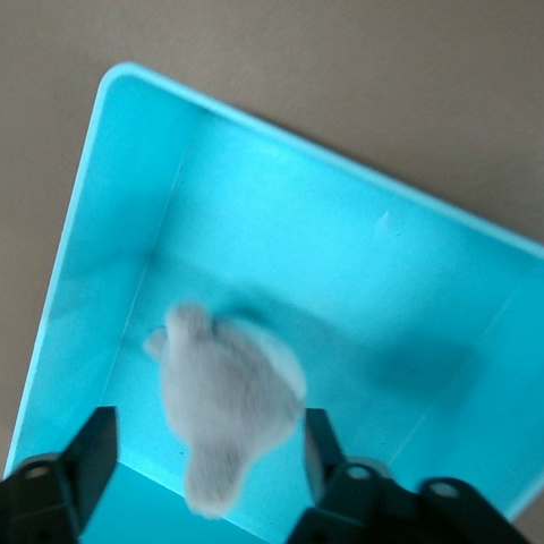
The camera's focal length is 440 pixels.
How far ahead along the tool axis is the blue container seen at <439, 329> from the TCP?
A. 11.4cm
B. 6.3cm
A
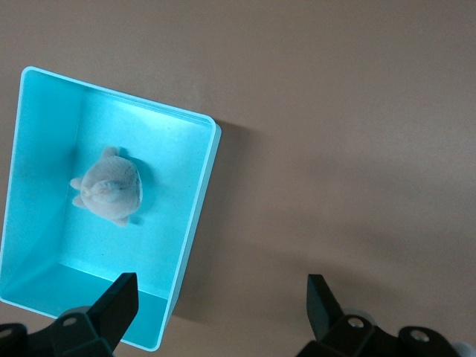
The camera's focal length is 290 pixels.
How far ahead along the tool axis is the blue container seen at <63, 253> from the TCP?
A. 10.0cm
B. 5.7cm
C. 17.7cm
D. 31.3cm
D
